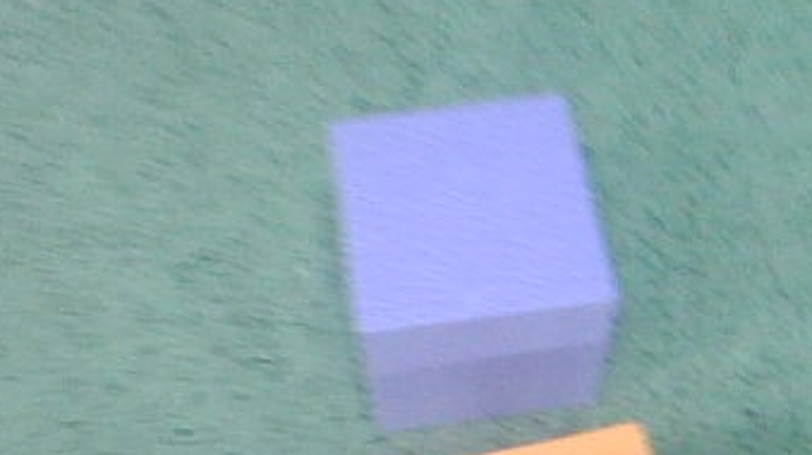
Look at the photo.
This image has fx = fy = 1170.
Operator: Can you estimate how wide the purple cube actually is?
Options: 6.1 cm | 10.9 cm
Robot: 6.1 cm
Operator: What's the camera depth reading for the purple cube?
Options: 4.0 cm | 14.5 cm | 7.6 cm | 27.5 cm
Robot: 27.5 cm
